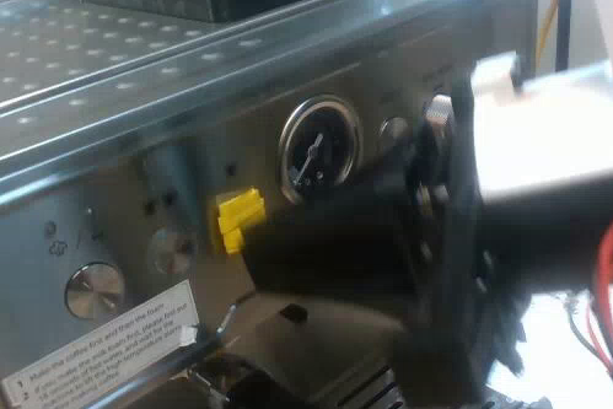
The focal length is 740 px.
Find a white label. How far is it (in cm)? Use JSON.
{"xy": [106, 356], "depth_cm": 24.8}
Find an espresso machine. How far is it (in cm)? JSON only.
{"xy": [69, 214], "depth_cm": 22.2}
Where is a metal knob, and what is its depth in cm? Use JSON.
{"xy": [95, 289], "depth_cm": 23.7}
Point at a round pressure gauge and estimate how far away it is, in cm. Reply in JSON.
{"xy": [318, 149], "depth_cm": 29.1}
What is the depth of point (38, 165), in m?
0.211
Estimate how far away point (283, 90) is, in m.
0.268
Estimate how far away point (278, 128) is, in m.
0.271
